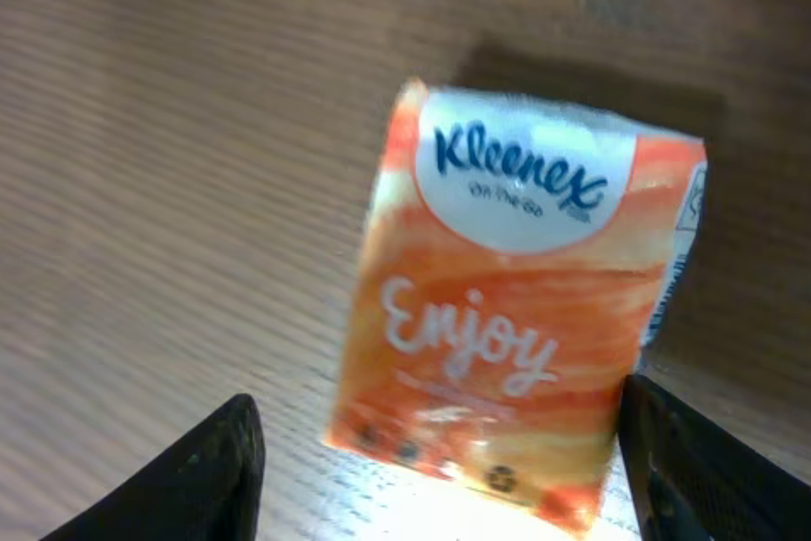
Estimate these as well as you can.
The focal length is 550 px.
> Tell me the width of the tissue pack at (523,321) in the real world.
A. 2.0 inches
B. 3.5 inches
A.
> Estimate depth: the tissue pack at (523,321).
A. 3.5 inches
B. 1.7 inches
A.
